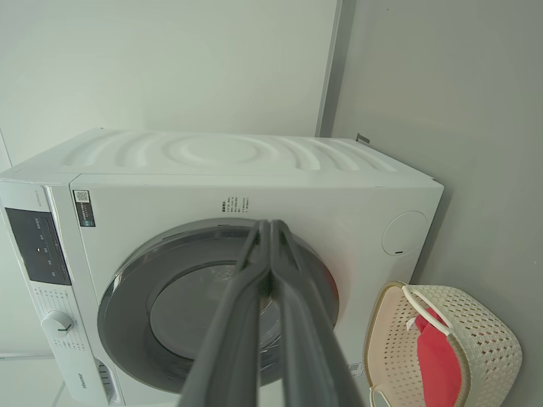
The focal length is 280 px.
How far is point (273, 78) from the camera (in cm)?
88.1
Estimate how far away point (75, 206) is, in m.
0.349
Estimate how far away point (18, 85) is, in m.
0.774
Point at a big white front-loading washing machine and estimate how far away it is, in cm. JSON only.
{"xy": [133, 205], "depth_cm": 35.8}
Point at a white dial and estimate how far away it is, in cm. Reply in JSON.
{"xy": [57, 323], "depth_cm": 42.5}
